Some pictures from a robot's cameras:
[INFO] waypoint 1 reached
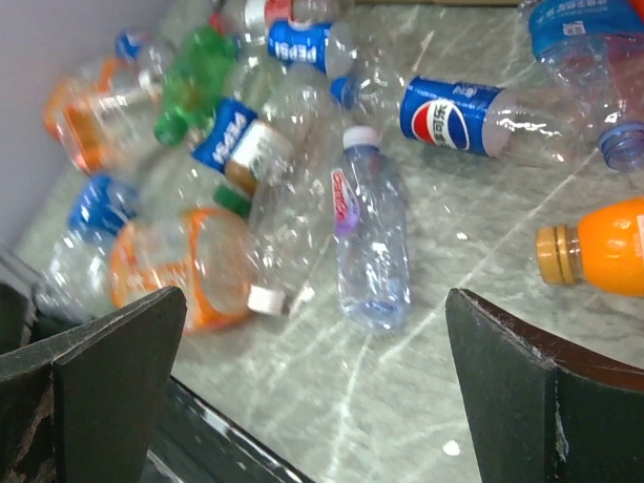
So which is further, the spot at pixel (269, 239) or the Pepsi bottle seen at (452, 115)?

The spot at pixel (269, 239)

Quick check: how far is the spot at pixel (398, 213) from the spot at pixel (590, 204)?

0.150 metres

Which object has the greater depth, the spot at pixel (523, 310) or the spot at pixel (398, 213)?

The spot at pixel (398, 213)

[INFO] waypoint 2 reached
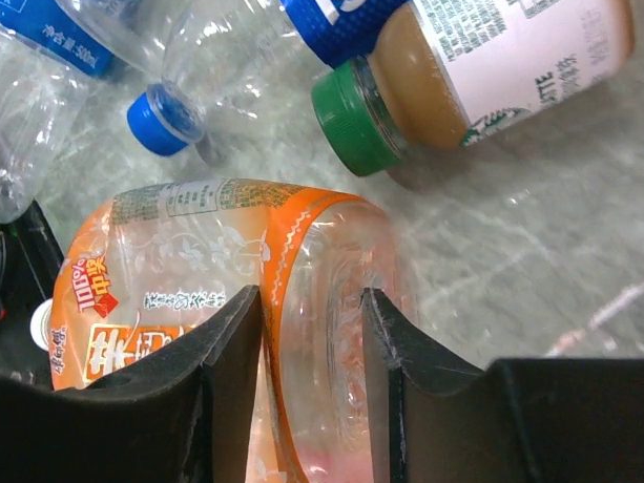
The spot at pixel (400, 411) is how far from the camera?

0.062 metres

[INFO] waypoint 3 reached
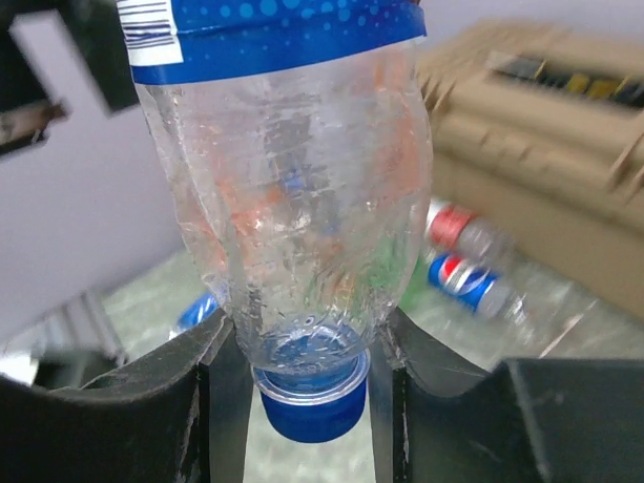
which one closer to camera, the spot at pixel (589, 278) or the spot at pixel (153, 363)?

The spot at pixel (153, 363)

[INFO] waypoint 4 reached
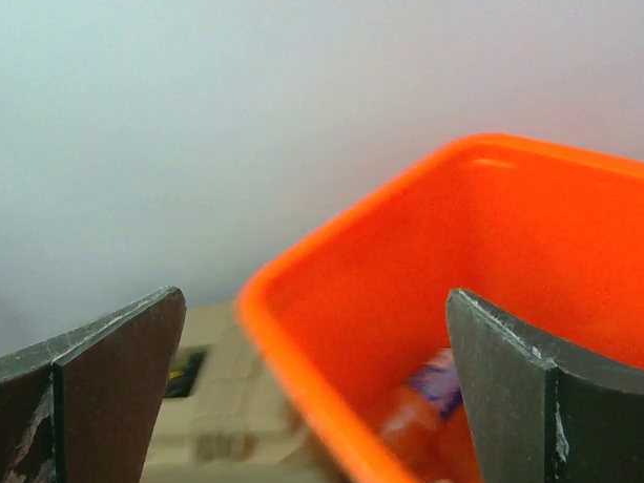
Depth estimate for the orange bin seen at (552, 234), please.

0.412 metres

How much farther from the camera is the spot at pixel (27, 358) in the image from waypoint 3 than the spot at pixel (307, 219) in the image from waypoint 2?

0.277 metres

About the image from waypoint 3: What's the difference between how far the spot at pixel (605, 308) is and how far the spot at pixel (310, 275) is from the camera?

0.414 metres

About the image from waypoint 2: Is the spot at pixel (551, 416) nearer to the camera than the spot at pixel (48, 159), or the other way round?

The spot at pixel (551, 416)

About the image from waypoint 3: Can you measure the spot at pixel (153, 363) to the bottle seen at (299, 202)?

0.040 metres

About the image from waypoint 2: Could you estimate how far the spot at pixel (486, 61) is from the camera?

0.127 metres

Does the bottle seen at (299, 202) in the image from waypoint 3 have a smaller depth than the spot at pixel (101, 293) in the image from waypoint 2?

Yes

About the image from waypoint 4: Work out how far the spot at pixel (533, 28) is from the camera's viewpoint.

0.434 metres

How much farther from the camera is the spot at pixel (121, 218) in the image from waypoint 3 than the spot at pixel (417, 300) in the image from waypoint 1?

0.318 metres

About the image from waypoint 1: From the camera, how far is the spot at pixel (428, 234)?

0.384 metres

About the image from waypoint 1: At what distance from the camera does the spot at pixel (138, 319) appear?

0.118 metres

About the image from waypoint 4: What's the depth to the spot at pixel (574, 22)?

0.425 metres

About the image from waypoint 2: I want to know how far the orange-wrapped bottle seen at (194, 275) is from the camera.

0.153 metres

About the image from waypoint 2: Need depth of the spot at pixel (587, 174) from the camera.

0.157 metres

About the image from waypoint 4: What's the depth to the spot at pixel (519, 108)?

0.483 metres

